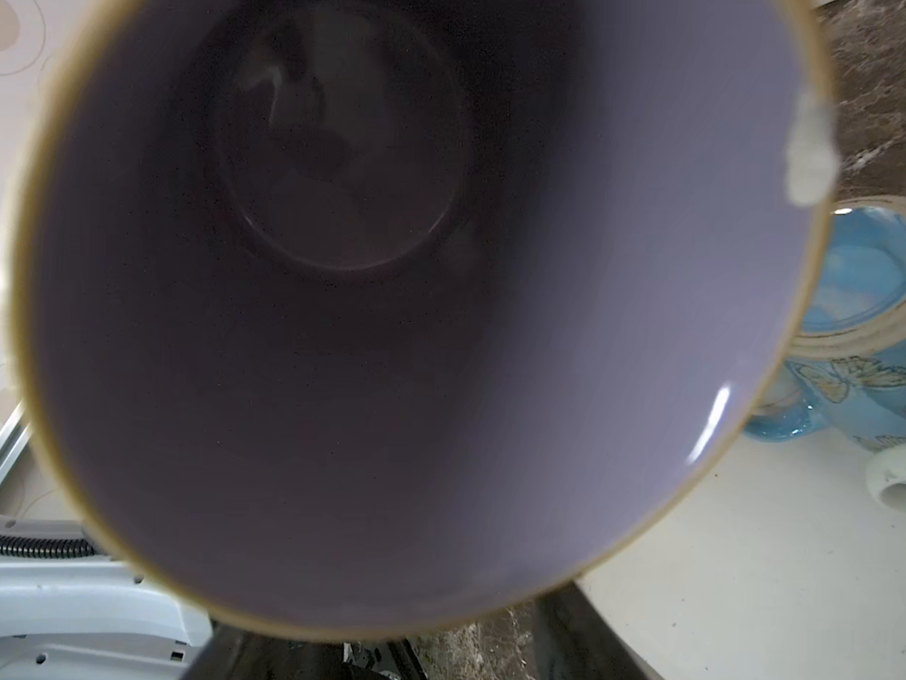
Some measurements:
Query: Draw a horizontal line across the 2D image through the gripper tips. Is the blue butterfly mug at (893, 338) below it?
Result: no
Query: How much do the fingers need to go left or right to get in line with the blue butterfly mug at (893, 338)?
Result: right by 0.199 m
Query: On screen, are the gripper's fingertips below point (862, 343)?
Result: yes
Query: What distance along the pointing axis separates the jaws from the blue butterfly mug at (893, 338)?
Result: ~0.110 m
